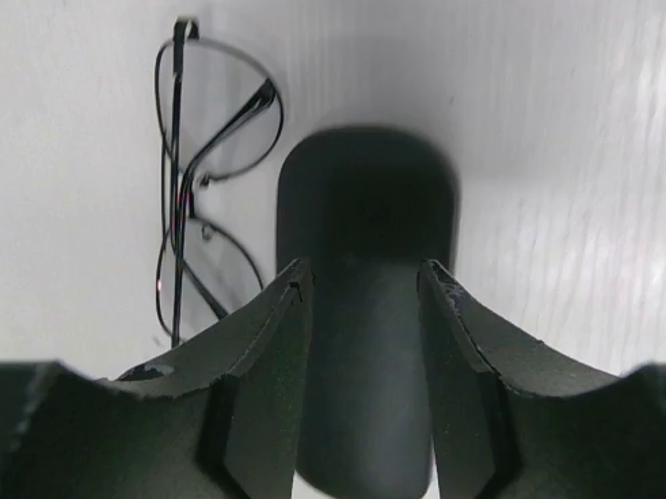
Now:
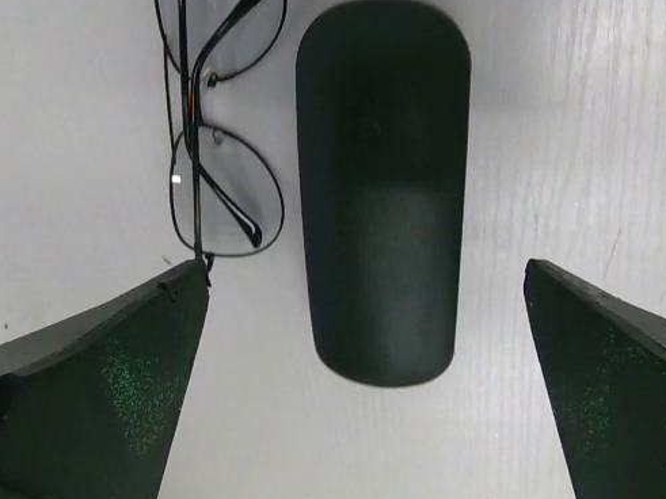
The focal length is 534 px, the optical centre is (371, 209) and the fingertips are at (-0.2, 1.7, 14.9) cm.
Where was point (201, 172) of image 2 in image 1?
[184, 268]
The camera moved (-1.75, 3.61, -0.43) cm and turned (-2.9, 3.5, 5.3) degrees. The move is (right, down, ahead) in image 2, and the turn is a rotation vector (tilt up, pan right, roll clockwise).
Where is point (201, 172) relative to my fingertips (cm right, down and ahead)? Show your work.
Same point in image 1: (184, 268)
Lens distortion: small
Corrected for the turn = (184, 268) rotated by (2.9, -3.5, -5.3) degrees = (153, 261)
Parallax in y = 261 − 172 = 89 px
Pixels from centre = 261 − 209 = 52 px
Depth = (focal length × move down − pixels from centre × move ahead) ÷ parallax = (534 × 3.61 − 52 × (-0.43)) ÷ 89 = (1927.74 − (-22.36)) ÷ 89 = 1950.1 ÷ 89 = 21.9 cm
Right of the camera = (x − centre x) × depth ÷ focal length = (201 − 371) × 21.9 ÷ 534 = -7.0 cm
Down from the camera = (y − centre y) × depth ÷ focal length = (172 − 209) × 21.9 ÷ 534 = -1.5 cm
Offset = (right, down, depth) − fingertips = (-7.0, -1.5, 21.9) − (-0.2, 1.7, 14.9) = (-6.8, -3.2, 7.0) cm
Would the fingertips close on that exact spot? no
